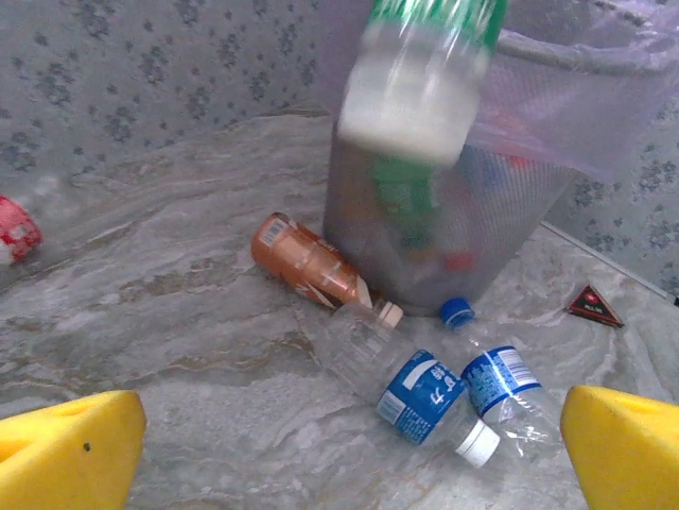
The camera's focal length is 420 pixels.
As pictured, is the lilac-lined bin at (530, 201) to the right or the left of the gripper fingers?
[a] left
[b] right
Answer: [b] right
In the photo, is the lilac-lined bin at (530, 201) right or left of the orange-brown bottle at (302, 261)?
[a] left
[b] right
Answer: [b] right
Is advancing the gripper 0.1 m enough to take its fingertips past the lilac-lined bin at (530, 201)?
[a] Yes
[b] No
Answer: [b] No
